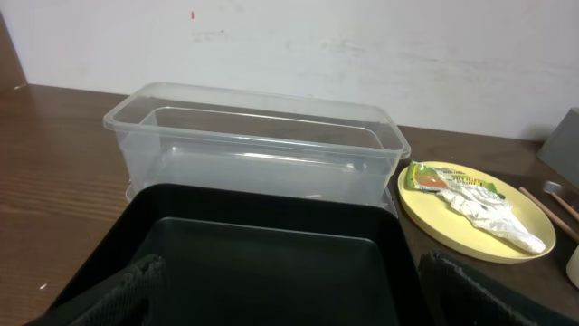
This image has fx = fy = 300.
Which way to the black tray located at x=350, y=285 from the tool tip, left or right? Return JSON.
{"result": "right"}
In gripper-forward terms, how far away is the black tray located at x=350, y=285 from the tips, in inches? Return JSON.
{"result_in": 5.1}
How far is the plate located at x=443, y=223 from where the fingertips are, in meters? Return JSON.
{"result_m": 0.333}
